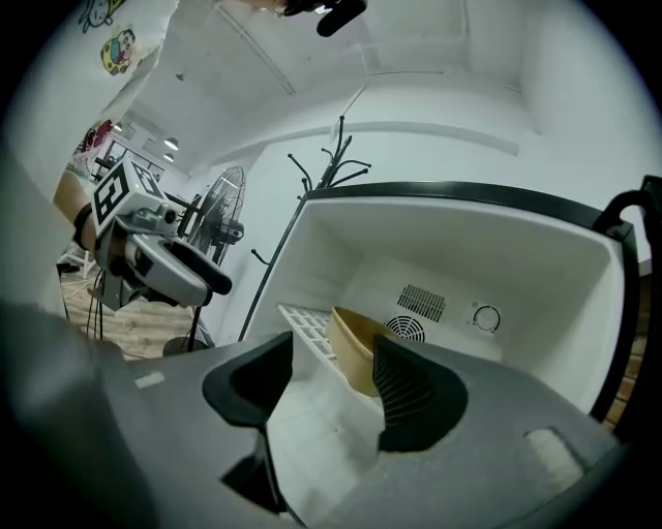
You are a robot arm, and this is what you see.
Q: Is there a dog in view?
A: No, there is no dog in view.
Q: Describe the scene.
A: A gripper with black fingers is in front of an open white bin with a dark rim, which has a tan object and round and slotted vents inside. On the left, a hand holds another gripper-like device with black-and-white markers on it. A fan and a dark coat rack stand in the white-walled room behind.
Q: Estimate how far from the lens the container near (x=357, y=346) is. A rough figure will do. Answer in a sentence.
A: In this image, the depth of the container near (x=357, y=346) is roughly 15 cm.
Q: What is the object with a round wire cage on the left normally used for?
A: It is a fan, normally used to move air and cool people or a room.
